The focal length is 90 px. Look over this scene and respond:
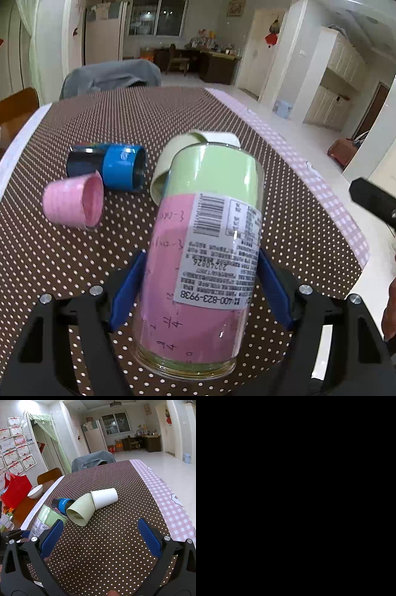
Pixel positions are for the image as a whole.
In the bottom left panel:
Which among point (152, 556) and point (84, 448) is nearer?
point (152, 556)

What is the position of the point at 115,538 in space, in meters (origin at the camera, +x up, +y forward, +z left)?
(-0.112, 0.236, -0.048)

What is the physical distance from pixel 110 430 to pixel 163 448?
2.82 m

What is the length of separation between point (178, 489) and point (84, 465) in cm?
156.2

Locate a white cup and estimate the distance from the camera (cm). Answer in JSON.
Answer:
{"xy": [104, 498], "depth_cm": 31.9}

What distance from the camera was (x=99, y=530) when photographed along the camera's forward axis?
10.77 inches

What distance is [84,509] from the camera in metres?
0.28

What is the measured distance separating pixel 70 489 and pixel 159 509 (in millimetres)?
486

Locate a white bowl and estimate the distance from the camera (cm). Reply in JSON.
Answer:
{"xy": [35, 493], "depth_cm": 61.1}

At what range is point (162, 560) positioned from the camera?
4.2cm

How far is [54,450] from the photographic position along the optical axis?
2.09m

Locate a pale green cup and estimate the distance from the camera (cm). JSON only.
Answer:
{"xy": [81, 511], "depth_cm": 26.9}

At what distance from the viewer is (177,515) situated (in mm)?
208

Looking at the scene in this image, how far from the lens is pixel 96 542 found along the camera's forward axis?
9.59 inches

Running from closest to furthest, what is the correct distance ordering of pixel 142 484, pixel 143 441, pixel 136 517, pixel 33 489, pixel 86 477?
pixel 136 517 → pixel 142 484 → pixel 86 477 → pixel 33 489 → pixel 143 441

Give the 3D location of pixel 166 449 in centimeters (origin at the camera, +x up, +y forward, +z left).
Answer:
(197.5, 266.8, -279.4)

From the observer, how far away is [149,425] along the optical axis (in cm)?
290.1

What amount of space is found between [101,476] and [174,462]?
2.72 meters

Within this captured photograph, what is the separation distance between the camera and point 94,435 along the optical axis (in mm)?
3202

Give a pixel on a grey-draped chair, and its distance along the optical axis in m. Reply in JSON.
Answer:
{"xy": [93, 460], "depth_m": 0.982}

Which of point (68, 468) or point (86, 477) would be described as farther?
point (68, 468)
